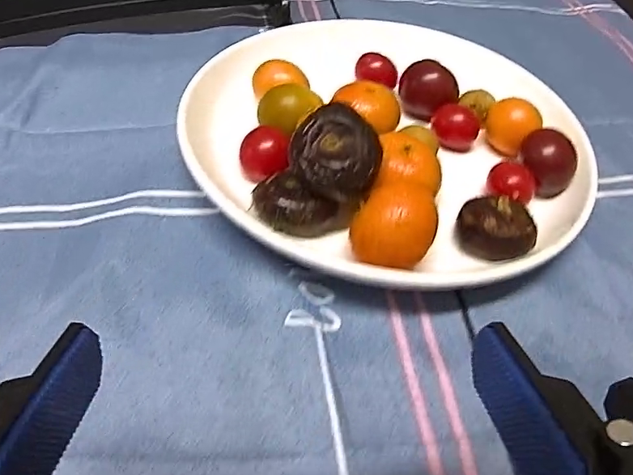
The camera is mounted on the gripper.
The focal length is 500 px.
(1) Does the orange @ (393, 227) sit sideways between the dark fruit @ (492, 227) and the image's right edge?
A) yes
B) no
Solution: B
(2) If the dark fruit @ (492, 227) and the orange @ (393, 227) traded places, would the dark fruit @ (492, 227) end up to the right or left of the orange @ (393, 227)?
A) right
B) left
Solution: B
